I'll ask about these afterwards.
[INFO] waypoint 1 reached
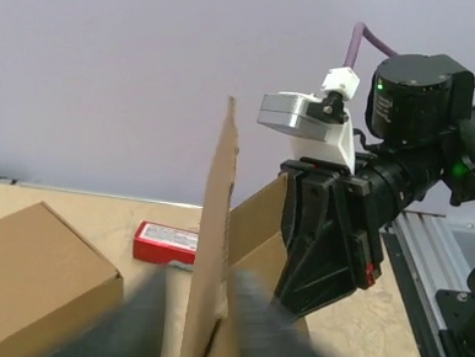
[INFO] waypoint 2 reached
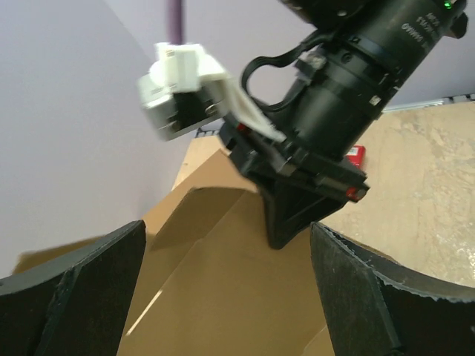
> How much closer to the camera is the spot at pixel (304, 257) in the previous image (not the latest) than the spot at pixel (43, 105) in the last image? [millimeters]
164 mm
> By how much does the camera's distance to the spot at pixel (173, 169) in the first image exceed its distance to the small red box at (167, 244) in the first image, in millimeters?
170 mm
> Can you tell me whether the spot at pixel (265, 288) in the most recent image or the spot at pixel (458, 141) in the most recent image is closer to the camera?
the spot at pixel (265, 288) in the most recent image
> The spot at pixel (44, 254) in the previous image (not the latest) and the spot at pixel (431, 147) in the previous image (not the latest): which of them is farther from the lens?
the spot at pixel (44, 254) in the previous image (not the latest)
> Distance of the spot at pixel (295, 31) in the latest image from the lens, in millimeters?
599 mm
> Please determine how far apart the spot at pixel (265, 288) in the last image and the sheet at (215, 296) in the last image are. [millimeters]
50 mm
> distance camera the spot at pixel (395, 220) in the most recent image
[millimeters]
511 mm
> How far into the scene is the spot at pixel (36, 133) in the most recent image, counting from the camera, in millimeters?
504 mm
